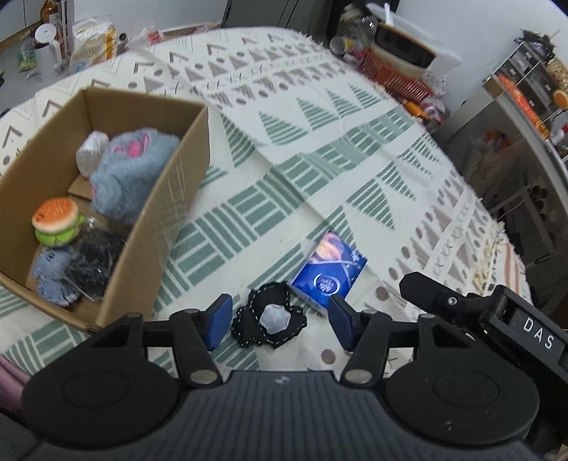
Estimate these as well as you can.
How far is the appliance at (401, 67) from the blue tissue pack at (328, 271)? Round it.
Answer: Going straight from the appliance at (401, 67) to the blue tissue pack at (328, 271) covers 53 cm.
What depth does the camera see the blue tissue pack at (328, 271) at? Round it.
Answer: In camera coordinates, the blue tissue pack at (328, 271) has a depth of 24 cm.
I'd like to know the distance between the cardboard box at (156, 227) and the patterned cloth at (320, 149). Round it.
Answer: The estimated distance from the patterned cloth at (320, 149) to the cardboard box at (156, 227) is 26 cm.
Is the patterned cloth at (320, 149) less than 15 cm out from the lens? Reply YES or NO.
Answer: NO.
